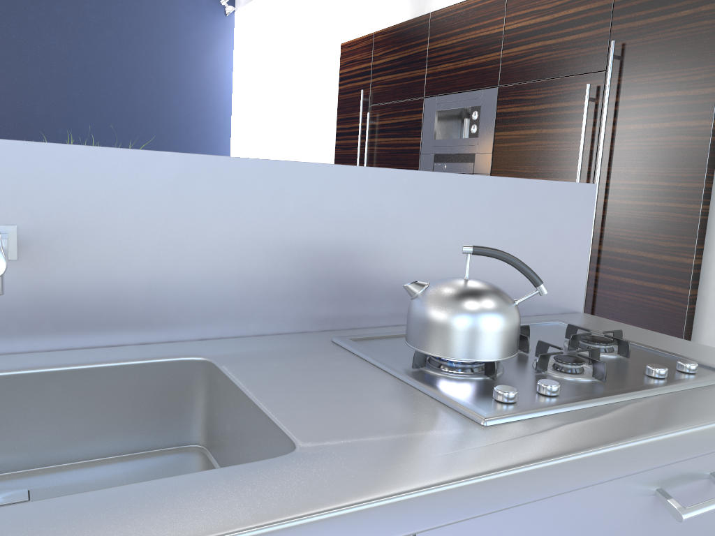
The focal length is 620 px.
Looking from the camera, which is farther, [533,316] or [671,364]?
[533,316]

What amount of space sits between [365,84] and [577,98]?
234 cm

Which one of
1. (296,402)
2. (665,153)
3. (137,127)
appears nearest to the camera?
(296,402)

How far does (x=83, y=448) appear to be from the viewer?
113 cm

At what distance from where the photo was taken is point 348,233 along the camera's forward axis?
146 cm

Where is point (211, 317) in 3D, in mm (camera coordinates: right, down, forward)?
(-312, 107, 1329)

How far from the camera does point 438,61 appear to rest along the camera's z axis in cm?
439

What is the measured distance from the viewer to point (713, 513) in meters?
1.10

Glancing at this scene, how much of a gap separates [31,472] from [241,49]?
298 inches

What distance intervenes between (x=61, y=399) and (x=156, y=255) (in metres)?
0.32

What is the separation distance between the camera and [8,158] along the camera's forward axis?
1101mm

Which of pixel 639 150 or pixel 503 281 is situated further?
pixel 639 150

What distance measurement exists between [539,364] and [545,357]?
0.07ft

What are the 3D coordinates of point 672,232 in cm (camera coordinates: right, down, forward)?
(145, -17, 286)

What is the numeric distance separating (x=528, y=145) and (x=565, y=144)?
11.1 inches

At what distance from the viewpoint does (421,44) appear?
15.0ft

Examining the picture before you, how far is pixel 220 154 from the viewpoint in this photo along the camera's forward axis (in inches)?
303

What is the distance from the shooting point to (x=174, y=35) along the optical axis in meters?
7.22

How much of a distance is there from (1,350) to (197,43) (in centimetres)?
694

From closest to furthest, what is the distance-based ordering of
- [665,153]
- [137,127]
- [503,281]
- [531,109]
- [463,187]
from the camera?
1. [463,187]
2. [503,281]
3. [665,153]
4. [531,109]
5. [137,127]

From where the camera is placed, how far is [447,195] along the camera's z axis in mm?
1583

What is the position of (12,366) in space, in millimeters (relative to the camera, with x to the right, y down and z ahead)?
(-601, 171, 1079)
